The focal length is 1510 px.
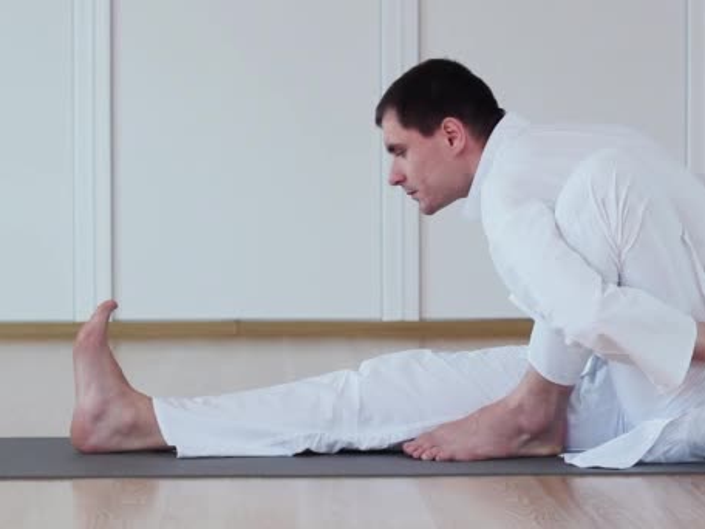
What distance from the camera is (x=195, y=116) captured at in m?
5.38

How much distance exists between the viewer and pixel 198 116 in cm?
538

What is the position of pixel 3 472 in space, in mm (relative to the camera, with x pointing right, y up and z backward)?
(-568, -339, -2481)

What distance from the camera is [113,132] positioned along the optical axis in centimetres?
537

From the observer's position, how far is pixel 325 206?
5423 mm

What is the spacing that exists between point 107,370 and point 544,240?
77 cm

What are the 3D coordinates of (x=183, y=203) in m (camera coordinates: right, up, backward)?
(-0.60, 0.22, -5.39)

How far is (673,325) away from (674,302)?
114 millimetres

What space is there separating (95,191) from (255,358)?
113cm

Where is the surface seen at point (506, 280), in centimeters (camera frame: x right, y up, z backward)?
(24, -3, -234)

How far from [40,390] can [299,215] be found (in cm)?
184

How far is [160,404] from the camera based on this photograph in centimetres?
256

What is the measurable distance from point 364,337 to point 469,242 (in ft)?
1.71

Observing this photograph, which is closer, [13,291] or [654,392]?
[654,392]

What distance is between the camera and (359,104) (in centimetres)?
541

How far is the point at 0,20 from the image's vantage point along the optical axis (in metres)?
5.34

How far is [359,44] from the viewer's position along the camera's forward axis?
5.40 meters

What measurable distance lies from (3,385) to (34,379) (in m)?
0.16

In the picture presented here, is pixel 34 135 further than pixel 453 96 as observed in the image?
Yes

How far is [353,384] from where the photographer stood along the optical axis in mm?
2534

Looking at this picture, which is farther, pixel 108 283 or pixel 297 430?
pixel 108 283
